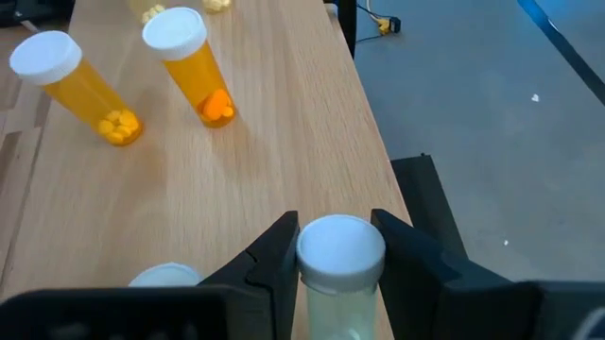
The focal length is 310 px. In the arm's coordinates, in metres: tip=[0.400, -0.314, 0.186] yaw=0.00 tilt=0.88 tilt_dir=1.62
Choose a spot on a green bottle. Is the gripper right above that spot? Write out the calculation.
Green bottle: pixel (341, 260)
Where the gripper would land: (338, 221)
Error right in the picture ≈ 0.000 m
Error up in the picture ≈ -0.018 m
Picture right, in the arm's axes = (cos(yaw), sin(yaw)) = (cos(0.00), sin(0.00)) = (1.000, 0.000)
Picture up, in the arm's axes = (-sin(yaw), cos(yaw)) = (0.000, 1.000)
Move = error right · picture right + error up · picture up = 0.000 · (1.000, 0.000) + (-0.018) · (0.000, 1.000) = (0.000, -0.018) m
Goal = tip + move = (0.400, -0.314) + (0.000, -0.018) = (0.400, -0.332) m
Length of the move = √(0.000² + (-0.018)²) = 0.018 m
Lined up (within 0.02 m)? 0.018 < 0.02, so yes
